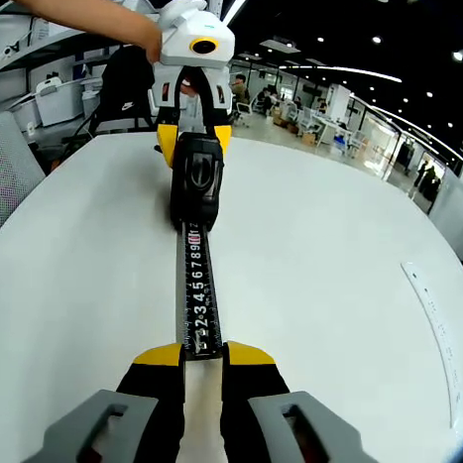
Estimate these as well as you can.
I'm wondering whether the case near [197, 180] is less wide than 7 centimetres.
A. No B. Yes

B.

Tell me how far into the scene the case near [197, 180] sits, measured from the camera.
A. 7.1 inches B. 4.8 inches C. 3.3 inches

A.

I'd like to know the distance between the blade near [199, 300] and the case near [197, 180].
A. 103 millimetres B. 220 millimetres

A.

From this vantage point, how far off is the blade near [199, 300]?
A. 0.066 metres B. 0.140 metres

B.

